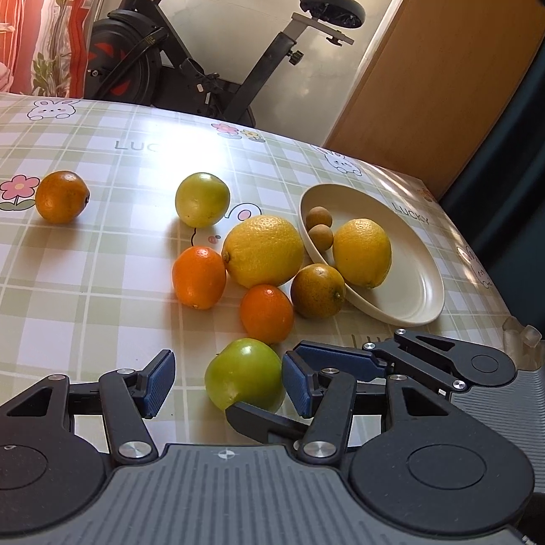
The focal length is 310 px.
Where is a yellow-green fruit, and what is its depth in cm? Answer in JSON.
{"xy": [202, 199], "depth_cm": 23.7}
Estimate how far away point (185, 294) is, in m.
0.20
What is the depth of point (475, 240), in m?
0.53
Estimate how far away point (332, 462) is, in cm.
5.5
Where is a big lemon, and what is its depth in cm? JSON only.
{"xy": [262, 250], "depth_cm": 20.8}
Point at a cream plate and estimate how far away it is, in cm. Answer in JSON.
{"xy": [414, 289], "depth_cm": 30.2}
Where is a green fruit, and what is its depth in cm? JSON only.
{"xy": [245, 374], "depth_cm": 14.6}
